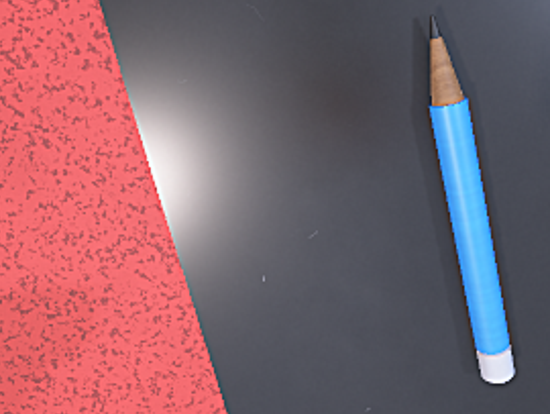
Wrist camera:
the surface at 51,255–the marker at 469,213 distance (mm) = 139
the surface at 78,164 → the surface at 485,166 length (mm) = 132
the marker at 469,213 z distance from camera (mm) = 186
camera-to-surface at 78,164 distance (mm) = 204
